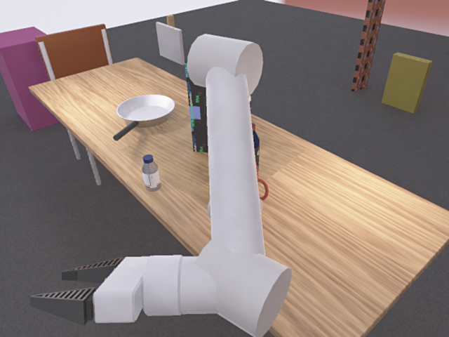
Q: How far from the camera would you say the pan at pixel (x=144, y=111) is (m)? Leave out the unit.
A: 1.5
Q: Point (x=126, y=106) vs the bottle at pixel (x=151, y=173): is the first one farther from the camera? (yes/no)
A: Yes.
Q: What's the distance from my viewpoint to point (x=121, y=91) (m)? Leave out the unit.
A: 1.7
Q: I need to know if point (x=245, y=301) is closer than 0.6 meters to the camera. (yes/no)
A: Yes.
